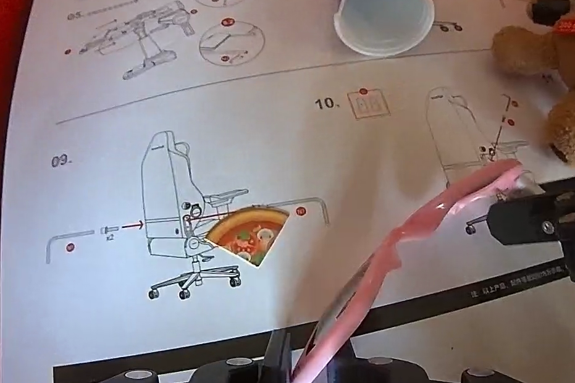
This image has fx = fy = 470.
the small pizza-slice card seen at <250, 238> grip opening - 2.4 cm
